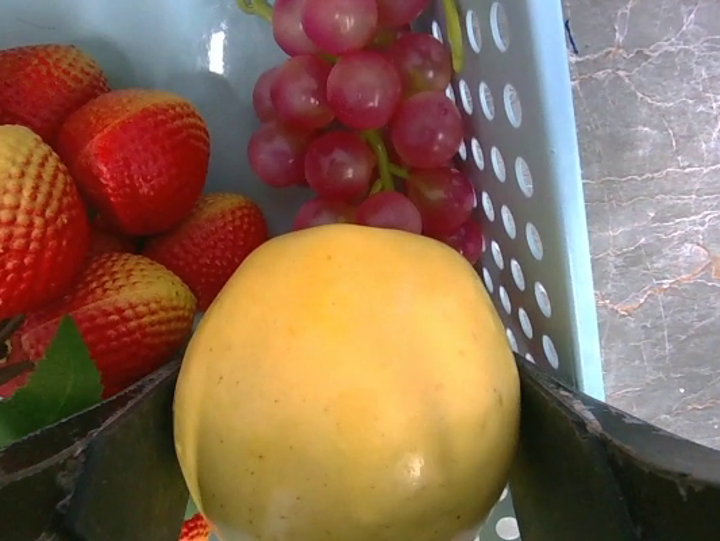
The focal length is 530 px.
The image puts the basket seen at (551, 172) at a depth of 9.8 centimeters.
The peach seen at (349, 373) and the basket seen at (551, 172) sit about 5.2 centimeters from each other.
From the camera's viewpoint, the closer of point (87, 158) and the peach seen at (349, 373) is the peach seen at (349, 373).
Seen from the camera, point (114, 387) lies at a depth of 11.4 centimeters.
